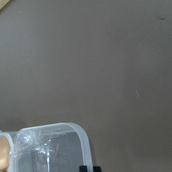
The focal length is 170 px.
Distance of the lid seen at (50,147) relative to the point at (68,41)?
around 14.2 cm
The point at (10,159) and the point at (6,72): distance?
around 15.7 cm
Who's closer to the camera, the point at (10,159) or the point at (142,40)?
the point at (142,40)
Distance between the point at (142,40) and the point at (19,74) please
around 20.2 cm
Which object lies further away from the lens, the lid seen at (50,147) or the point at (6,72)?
the point at (6,72)
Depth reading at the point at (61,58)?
around 22.5 cm
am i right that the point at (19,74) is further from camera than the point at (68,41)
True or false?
true
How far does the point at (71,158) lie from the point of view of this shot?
around 19.7 cm
